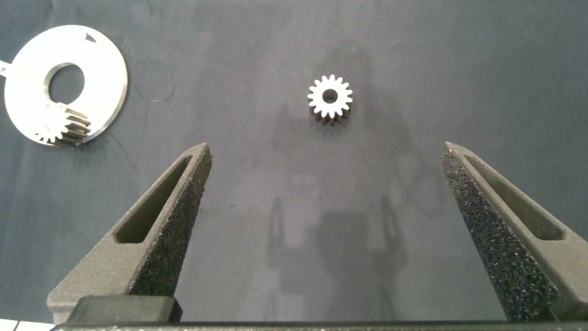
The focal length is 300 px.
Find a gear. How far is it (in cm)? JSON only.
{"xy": [329, 99], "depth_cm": 29.1}
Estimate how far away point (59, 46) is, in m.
0.329
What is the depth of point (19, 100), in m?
0.325
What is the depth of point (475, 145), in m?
0.284
